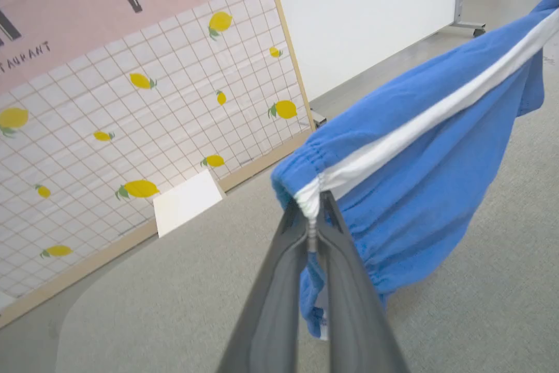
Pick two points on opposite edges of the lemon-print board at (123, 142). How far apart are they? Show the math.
True size ≈ 48.1 cm
Opposite edges: (79, 52), (152, 199)
Size in the image = √((152 - 79)² + (199 - 52)²) = 164 px
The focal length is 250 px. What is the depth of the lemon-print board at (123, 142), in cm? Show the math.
Distance from the camera = focal length · true size / size in the image = 250 · 48.1 / 164 = 73.3 cm
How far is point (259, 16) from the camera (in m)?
0.771
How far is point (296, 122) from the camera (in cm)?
104.1
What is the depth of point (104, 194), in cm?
79.6
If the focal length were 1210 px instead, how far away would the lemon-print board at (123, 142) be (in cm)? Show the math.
Distance from the camera = focal length · true size / size in the image = 1210 · 48.1 / 164 = 354.9 cm
